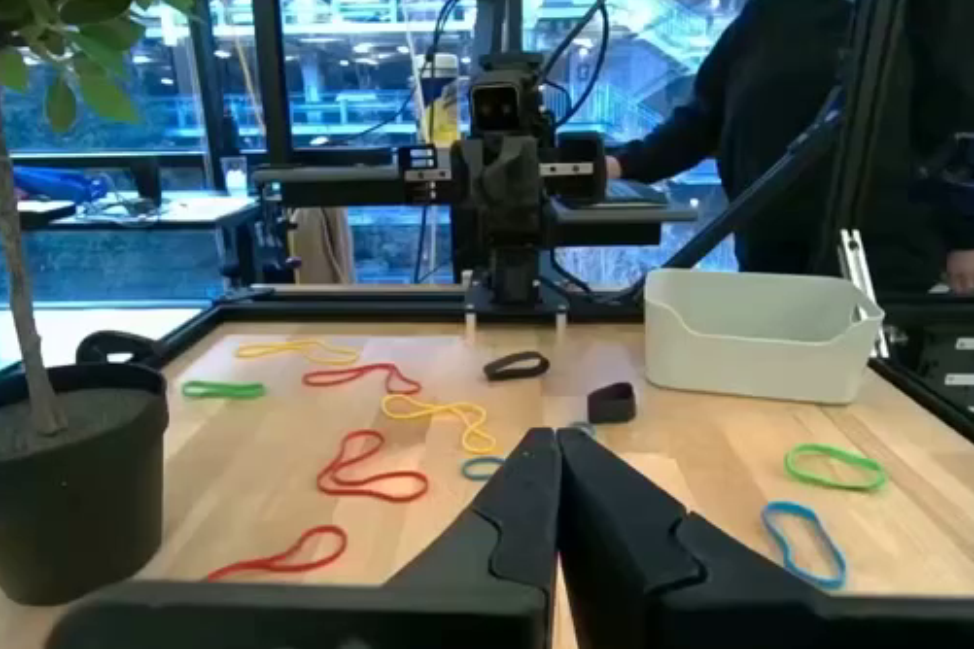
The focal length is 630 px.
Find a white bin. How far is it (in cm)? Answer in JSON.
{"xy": [794, 323], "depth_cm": 64.4}
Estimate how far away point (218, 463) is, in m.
0.465
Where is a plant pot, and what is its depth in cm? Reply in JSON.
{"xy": [51, 506], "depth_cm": 30.0}
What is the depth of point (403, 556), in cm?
36.4
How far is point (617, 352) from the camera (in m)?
0.664
